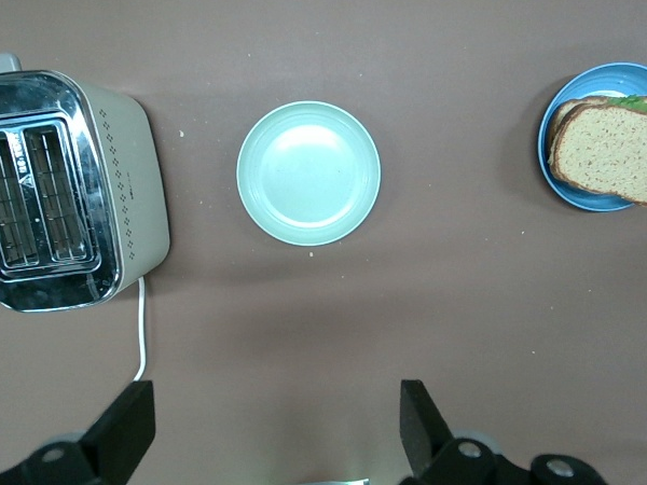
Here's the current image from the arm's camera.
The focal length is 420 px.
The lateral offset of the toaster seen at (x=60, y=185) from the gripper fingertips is 25 cm left.
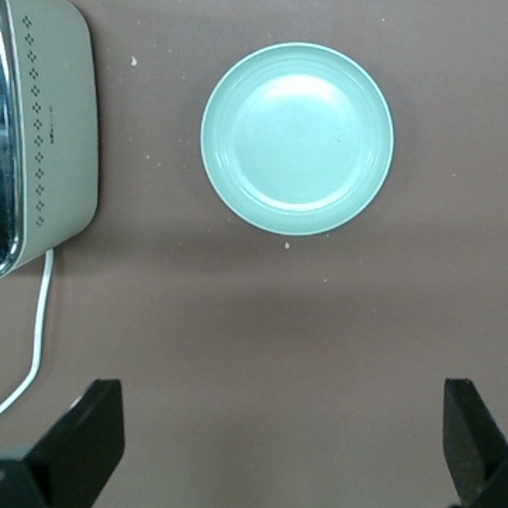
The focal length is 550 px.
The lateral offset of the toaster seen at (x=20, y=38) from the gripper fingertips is 22 cm left.
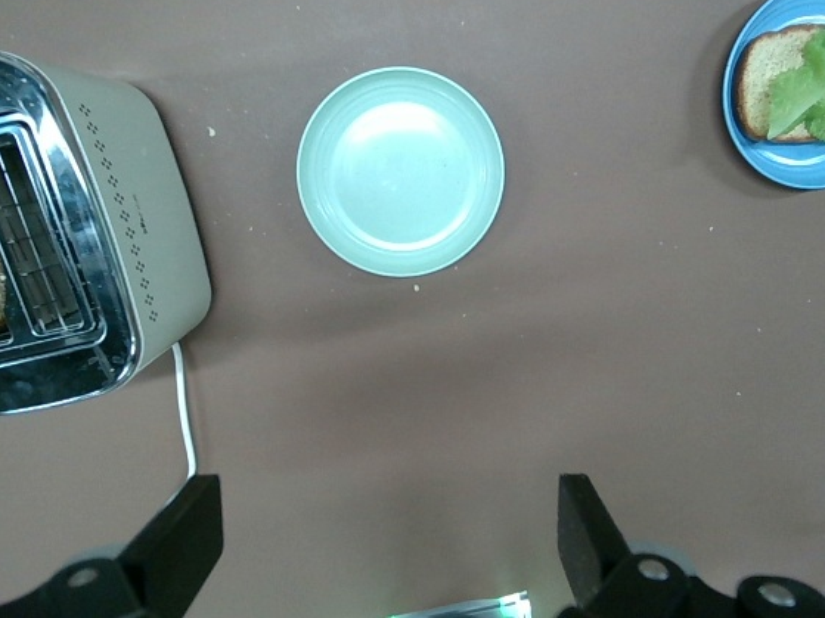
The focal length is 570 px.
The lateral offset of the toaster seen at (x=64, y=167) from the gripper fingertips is 24 cm left.
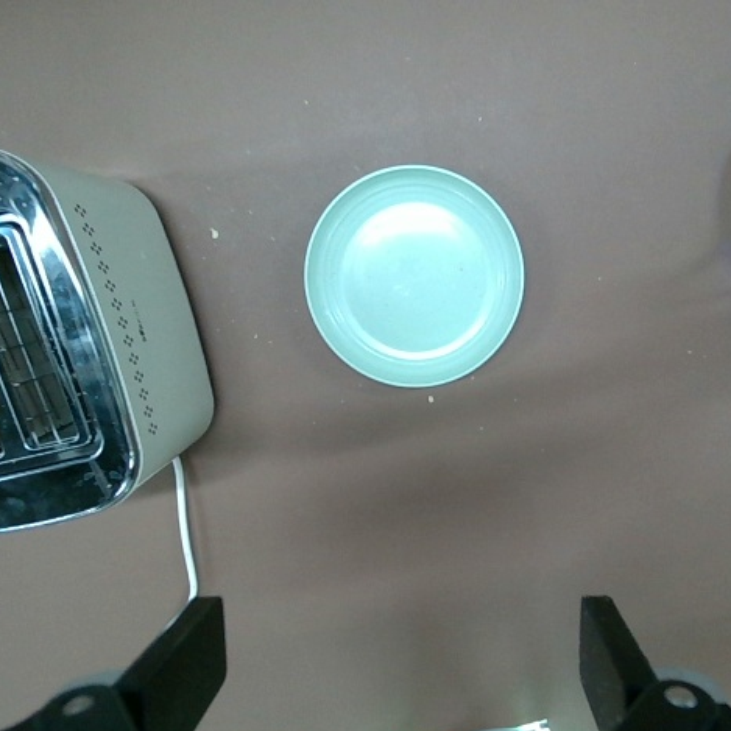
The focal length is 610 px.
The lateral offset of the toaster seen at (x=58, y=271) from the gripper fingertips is 24 cm left.
